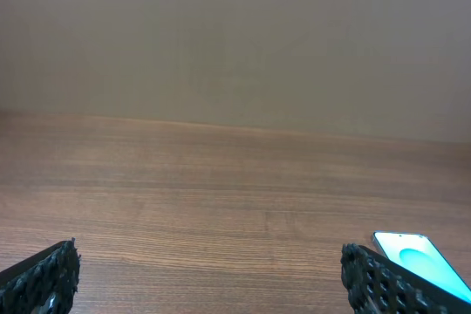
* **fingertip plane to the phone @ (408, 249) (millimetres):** 183
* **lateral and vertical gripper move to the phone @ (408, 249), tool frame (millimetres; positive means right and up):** +231, -174
